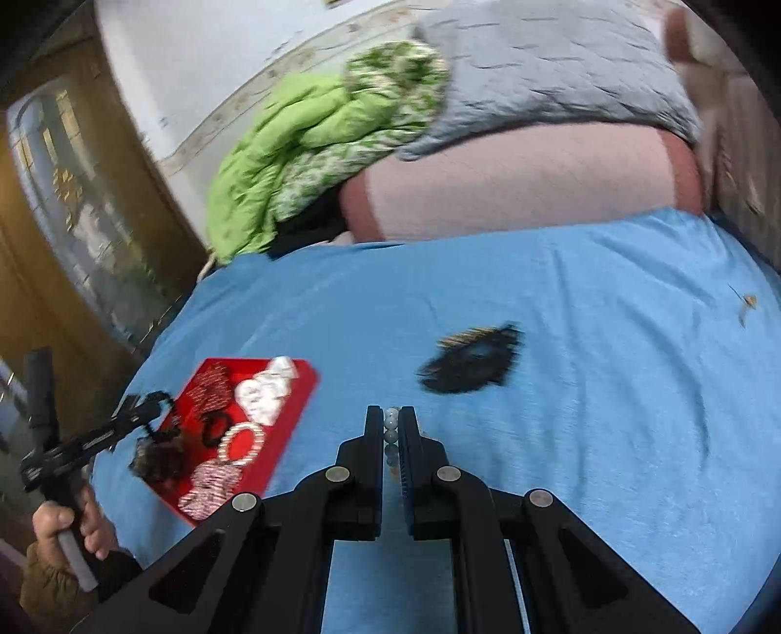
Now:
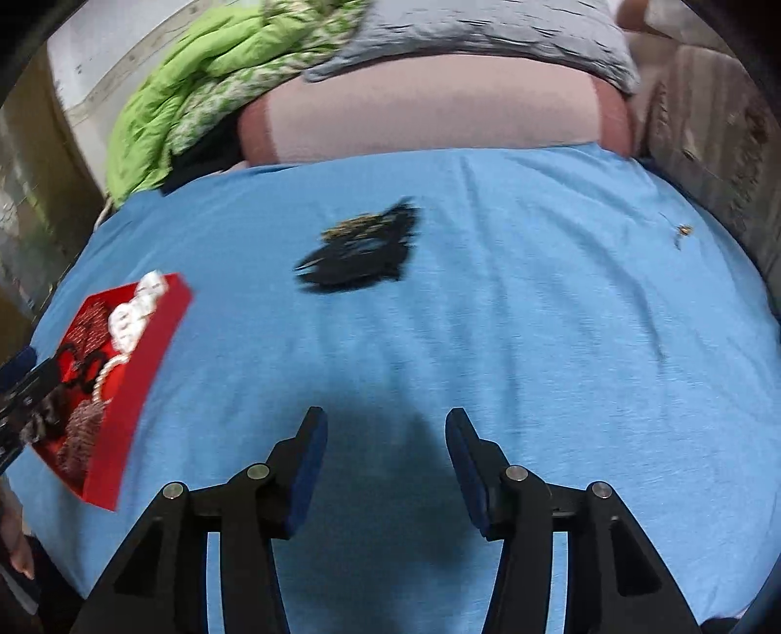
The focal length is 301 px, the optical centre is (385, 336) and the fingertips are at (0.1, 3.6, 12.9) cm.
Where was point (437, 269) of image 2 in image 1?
[532, 376]
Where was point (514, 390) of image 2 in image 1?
[581, 485]
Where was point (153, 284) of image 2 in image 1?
[283, 367]
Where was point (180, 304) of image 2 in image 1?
[308, 387]
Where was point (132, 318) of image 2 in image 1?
[263, 395]
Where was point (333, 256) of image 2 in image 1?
[449, 365]
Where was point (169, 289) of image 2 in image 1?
[300, 376]
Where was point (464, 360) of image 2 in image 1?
[548, 459]
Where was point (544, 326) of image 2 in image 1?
[612, 427]
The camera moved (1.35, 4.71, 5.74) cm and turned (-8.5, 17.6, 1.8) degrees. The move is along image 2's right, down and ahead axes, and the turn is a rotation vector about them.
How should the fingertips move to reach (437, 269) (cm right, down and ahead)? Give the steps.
In image 1: (532, 376)
Lens distortion: too large to triangulate
Depth by eye ~ 23.8 cm
Right of the camera = (x - centre x) * depth / focal length = (437 - 385) * 23.8 / 301 = 4.1 cm
Down from the camera = (y - centre y) * depth / focal length = (269 - 336) * 23.8 / 301 = -5.3 cm
From the fingertips = (right, down, depth) - fingertips = (4.1, -5.3, 23.8) - (0.1, 3.6, 12.9) = (4.0, -8.9, 10.9) cm
Between the fingers? no
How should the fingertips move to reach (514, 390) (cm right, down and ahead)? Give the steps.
In image 1: (581, 485)
Lens distortion: too large to triangulate
Depth by eye ~ 16.6 cm
Right of the camera ~ 7.7 cm
Down from the camera ~ 3.3 cm
From the fingertips = (right, down, depth) - fingertips = (7.7, 3.3, 16.6) - (0.1, 3.6, 12.9) = (7.6, -0.3, 3.7) cm
Between the fingers? no
